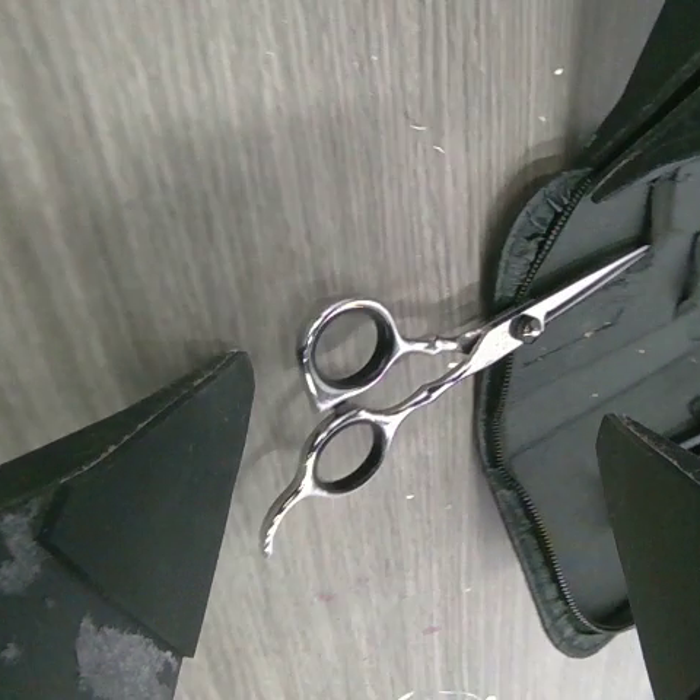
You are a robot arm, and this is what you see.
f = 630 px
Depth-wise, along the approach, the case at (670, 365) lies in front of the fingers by 4.1 inches.
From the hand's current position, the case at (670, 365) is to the right.
